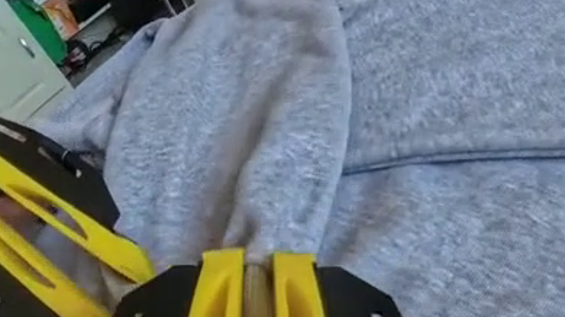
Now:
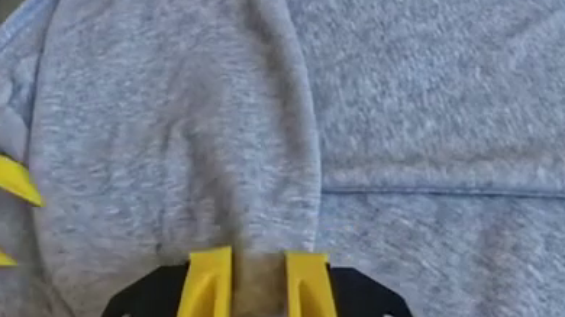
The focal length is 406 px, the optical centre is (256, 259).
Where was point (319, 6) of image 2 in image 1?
[401, 25]
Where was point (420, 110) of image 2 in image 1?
[508, 95]
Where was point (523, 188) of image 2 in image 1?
out of view
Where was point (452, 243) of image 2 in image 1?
[558, 201]
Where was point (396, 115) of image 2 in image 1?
[486, 99]
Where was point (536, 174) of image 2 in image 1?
out of view
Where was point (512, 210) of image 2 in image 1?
out of view
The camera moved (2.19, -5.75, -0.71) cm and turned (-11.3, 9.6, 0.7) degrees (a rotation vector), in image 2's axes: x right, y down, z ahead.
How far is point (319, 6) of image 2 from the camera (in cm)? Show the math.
In image 1: (401, 25)
Lens distortion: too large to triangulate
Depth by eye ≈ 26.6 cm
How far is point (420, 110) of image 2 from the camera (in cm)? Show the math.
In image 1: (508, 95)
Lens distortion: too large to triangulate
Depth by eye ≈ 21.5 cm
